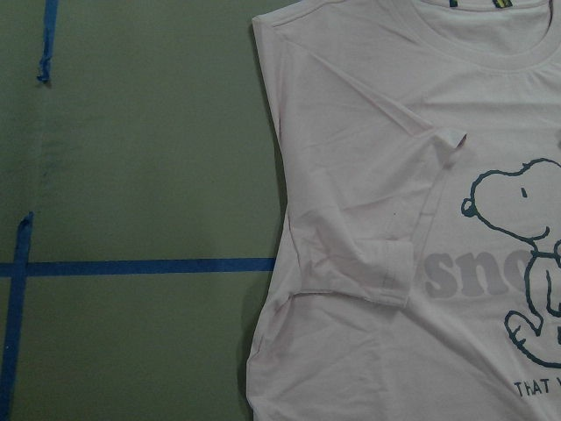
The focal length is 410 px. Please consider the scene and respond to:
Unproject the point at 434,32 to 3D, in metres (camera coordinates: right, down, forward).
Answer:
(0.143, -0.169, 0.381)

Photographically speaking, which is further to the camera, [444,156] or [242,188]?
[444,156]

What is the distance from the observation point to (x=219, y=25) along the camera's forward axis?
357 mm

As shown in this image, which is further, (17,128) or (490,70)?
(490,70)

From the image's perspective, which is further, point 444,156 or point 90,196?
point 444,156

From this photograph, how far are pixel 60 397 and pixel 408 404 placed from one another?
241 mm

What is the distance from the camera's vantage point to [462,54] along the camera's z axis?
37.8 centimetres

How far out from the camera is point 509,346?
1.028 feet

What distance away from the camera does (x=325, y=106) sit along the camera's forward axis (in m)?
0.348

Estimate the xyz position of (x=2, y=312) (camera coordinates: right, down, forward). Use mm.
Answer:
(-193, 69, 280)

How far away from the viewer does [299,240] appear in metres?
0.314

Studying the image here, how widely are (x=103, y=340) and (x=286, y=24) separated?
298 mm

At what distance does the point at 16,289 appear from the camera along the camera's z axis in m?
0.285

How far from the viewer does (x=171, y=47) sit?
0.346 metres

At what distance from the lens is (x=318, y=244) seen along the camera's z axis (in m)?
0.315

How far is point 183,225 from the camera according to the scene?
1.015 feet

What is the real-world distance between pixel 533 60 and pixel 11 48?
46.2 cm

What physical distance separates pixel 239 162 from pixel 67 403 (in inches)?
8.18

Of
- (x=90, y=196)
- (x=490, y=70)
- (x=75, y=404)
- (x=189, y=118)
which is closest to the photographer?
(x=75, y=404)

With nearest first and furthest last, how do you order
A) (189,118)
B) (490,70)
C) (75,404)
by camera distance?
(75,404) < (189,118) < (490,70)

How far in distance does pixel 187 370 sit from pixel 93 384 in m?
0.063

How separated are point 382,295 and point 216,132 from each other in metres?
0.184

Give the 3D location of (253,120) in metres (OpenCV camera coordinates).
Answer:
(-0.023, -0.077, 0.338)
